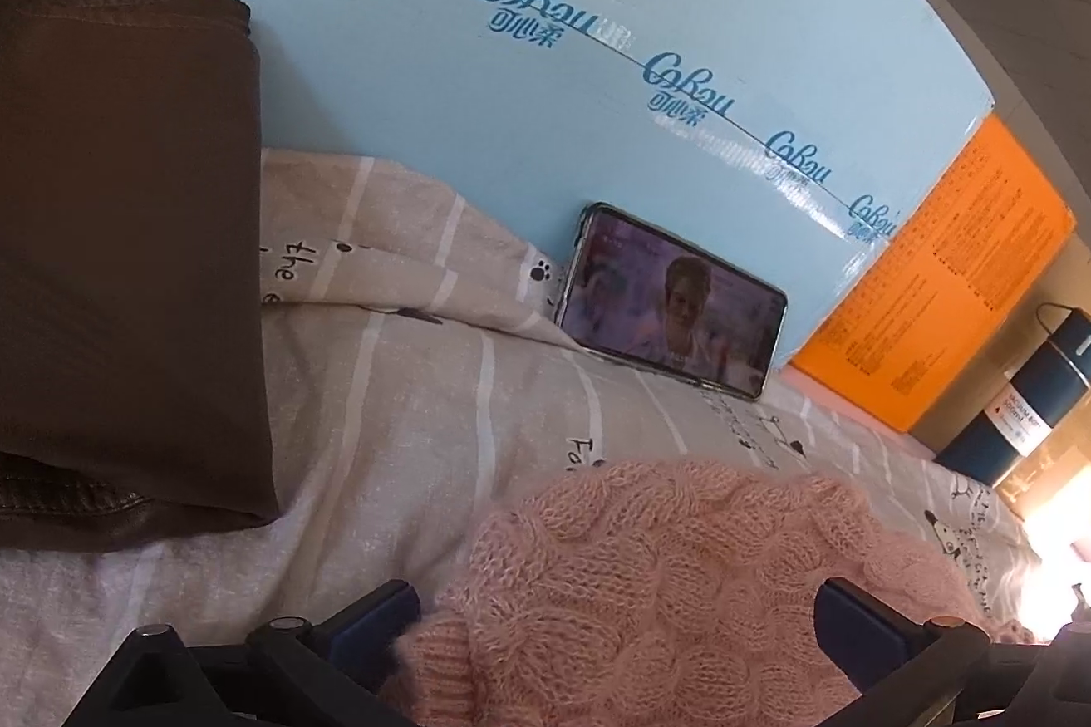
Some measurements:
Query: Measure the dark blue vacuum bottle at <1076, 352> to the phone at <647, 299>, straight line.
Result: ~0.399m
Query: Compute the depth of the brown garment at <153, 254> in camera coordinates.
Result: ~0.105m
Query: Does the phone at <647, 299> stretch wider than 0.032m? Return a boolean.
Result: true
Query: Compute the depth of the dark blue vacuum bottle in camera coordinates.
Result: ~0.429m
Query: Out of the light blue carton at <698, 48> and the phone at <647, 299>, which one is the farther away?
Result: the phone
